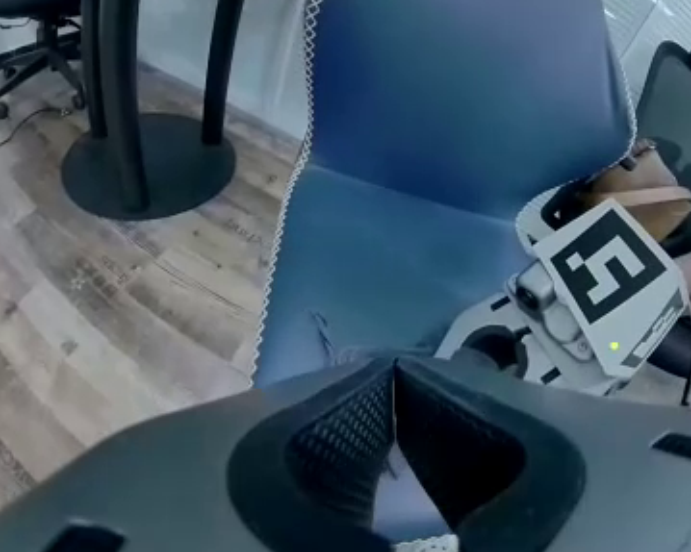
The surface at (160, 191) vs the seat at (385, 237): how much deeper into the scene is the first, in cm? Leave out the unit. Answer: 41.1
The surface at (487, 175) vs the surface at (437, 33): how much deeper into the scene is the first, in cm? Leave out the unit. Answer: 13.8
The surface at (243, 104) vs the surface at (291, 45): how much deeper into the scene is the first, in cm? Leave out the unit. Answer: 24.2
